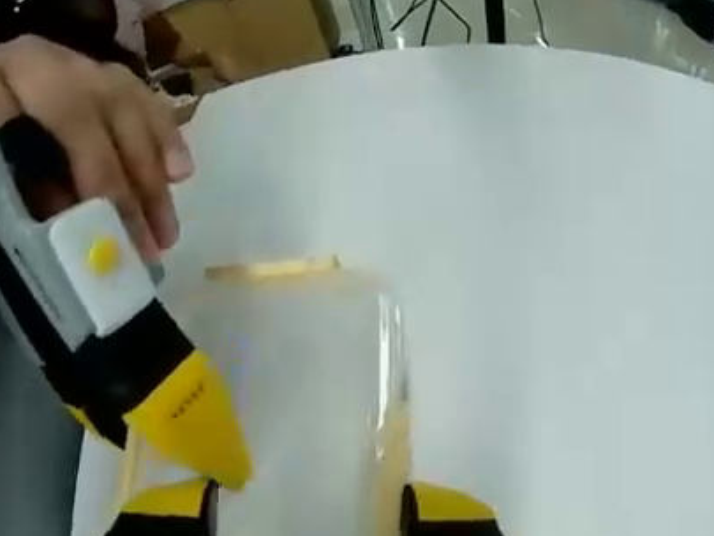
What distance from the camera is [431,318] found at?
0.213 meters

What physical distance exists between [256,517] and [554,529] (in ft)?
0.536

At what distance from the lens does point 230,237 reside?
0.912 ft

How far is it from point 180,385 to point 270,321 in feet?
0.461

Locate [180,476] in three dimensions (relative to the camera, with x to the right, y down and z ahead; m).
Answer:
(-0.106, 0.129, 0.183)

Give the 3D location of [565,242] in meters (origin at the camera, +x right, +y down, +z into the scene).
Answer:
(0.141, -0.020, 0.222)

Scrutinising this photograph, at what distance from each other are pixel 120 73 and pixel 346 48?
6.856 feet

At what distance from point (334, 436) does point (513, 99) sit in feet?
1.075

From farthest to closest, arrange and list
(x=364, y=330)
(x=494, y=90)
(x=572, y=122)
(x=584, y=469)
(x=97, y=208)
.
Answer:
(x=494, y=90)
(x=572, y=122)
(x=364, y=330)
(x=584, y=469)
(x=97, y=208)

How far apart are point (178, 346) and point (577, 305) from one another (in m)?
0.213

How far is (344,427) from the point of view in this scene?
18.7 centimetres

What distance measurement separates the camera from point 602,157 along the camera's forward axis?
0.840 ft

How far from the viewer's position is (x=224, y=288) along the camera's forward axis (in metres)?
0.252

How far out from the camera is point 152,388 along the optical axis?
3.33 inches

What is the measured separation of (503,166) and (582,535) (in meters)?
0.252

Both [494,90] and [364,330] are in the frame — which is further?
[494,90]

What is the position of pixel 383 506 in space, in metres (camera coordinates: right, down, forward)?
(0.017, 0.121, 0.161)

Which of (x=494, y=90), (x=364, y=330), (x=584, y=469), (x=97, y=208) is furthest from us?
(x=494, y=90)

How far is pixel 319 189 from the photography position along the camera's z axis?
11.26 inches

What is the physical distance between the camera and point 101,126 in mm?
88

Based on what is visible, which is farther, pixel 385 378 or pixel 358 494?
pixel 385 378

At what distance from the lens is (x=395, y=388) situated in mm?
195

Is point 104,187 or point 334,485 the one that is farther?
point 334,485
